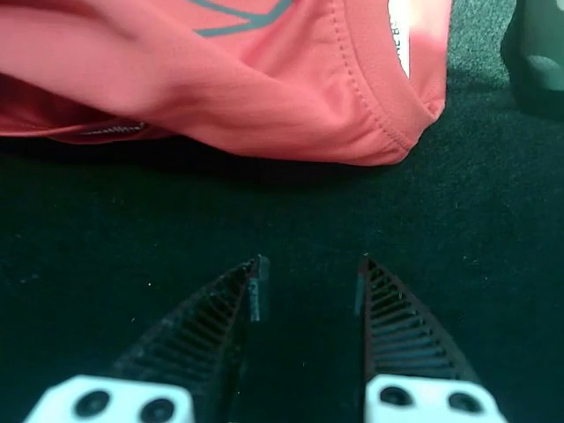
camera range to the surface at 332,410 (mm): 225
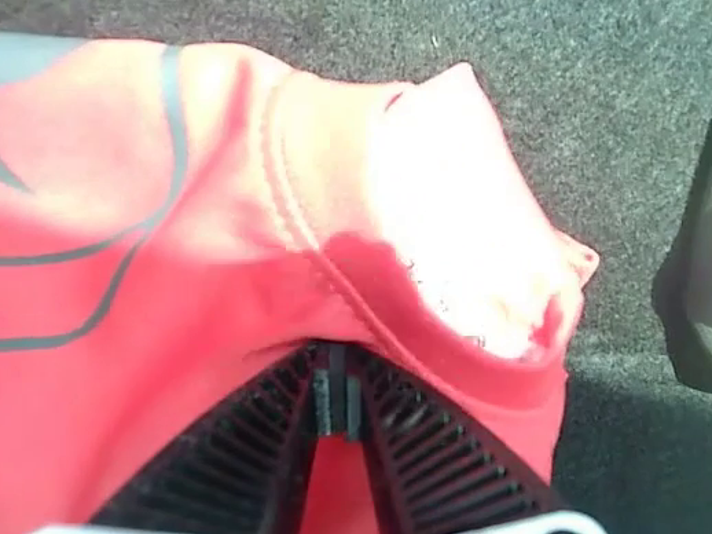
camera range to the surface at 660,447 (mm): 164
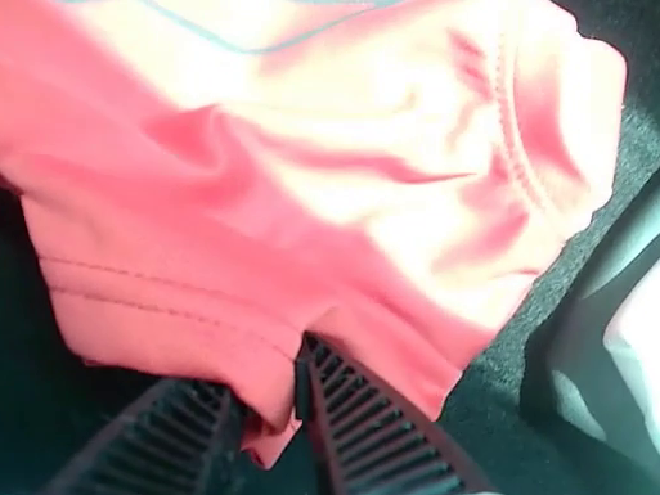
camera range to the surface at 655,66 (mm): 200
